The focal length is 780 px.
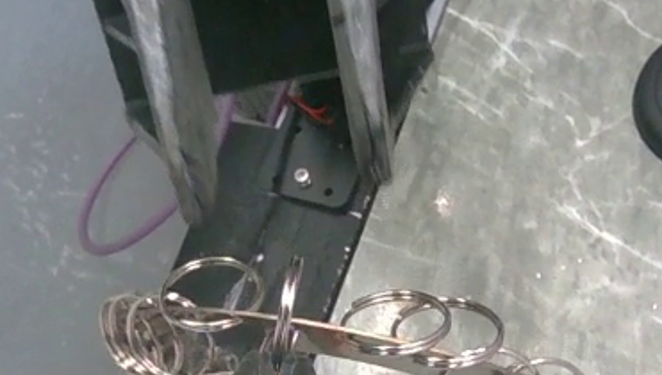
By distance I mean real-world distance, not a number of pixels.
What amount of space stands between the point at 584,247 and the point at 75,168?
1.247 ft

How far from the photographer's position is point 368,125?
13.8 cm

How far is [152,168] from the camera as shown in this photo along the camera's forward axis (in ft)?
1.92

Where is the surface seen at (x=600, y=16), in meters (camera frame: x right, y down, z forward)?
(0.183, -0.115, 0.549)

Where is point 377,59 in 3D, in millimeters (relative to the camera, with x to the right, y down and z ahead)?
(8, -22, 142)

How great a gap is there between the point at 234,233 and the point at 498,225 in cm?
18.0

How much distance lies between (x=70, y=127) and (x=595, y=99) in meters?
0.40

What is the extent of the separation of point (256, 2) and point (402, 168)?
1.127ft

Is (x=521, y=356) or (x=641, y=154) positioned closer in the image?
(x=521, y=356)

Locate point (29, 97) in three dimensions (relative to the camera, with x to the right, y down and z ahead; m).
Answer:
(-0.253, -0.074, 0.651)

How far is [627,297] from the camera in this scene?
0.46m

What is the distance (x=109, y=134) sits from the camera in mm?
611

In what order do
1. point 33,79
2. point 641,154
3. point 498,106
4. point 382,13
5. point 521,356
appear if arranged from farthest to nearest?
1. point 33,79
2. point 498,106
3. point 641,154
4. point 521,356
5. point 382,13

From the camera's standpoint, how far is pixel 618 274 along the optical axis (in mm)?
467

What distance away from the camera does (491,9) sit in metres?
0.58

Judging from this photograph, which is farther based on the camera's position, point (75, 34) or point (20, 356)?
point (75, 34)

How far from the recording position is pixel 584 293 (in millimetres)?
467

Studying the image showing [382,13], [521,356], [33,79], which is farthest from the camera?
[33,79]

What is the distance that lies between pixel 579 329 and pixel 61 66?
0.46 m

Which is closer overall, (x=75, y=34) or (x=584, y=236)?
(x=584, y=236)

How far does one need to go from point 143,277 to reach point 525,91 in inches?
11.58

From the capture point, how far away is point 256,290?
51.7cm

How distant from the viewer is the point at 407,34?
0.20 m
